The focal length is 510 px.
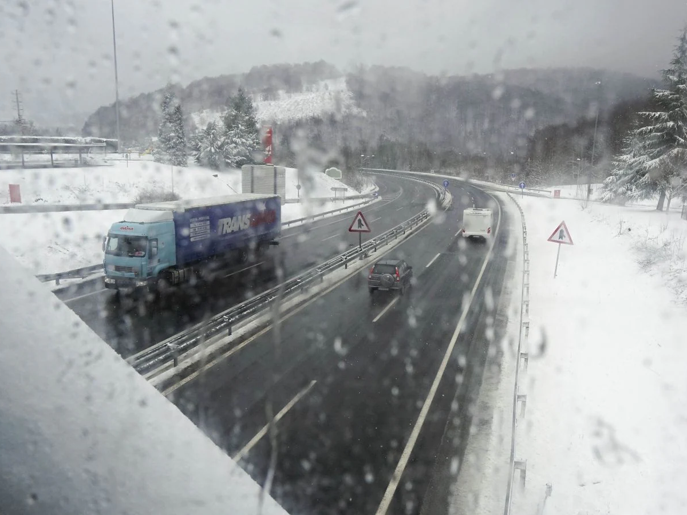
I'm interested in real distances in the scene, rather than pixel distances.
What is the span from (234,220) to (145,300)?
6.57m

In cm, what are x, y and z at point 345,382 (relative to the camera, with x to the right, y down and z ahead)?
(5, 283, 1154)

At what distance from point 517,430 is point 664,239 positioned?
17798 millimetres

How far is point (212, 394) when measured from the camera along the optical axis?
10.8 m

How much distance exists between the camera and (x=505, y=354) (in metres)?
13.4

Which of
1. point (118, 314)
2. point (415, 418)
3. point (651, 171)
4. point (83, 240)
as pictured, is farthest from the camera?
point (651, 171)

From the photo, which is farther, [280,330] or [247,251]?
[247,251]

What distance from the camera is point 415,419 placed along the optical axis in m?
9.91

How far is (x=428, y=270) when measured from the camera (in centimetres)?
2361

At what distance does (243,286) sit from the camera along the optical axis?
19677 millimetres

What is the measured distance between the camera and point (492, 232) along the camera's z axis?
35.5 metres

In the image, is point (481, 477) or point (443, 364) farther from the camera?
point (443, 364)

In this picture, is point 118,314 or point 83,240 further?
point 83,240

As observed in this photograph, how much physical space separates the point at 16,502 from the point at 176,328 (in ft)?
47.5

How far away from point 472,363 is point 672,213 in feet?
93.2

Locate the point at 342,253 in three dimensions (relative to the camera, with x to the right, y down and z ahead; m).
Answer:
(-0.07, -0.22, 26.59)

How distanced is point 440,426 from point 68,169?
37725 millimetres

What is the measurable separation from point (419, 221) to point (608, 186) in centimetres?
2095

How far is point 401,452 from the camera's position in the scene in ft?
28.7

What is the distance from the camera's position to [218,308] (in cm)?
1676

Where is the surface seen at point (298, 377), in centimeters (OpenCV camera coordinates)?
(-102, 274, 1174)

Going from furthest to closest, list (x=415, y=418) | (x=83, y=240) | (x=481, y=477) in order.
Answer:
(x=83, y=240) > (x=415, y=418) > (x=481, y=477)

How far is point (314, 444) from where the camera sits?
8921 mm
